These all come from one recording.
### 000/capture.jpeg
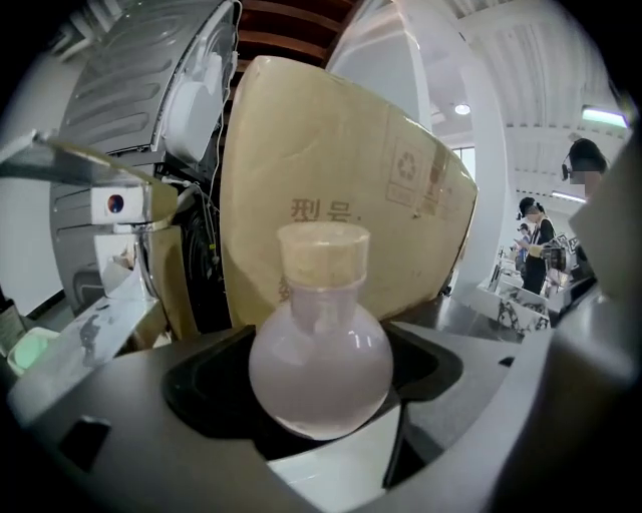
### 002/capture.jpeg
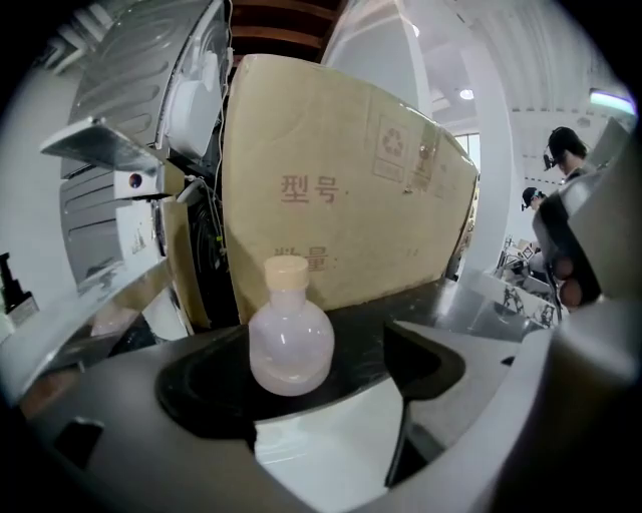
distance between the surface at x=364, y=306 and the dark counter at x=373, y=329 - 4.9 centimetres
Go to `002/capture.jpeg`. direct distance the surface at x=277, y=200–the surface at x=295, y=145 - 5.4 centimetres
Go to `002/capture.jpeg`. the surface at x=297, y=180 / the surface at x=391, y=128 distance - 12.9 centimetres
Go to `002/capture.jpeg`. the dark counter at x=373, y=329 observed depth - 17.8 centimetres
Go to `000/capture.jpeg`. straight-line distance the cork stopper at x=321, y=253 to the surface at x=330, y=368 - 5.5 centimetres
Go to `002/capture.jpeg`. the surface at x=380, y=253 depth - 21.0 centimetres
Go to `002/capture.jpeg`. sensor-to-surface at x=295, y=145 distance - 11.9 centimetres
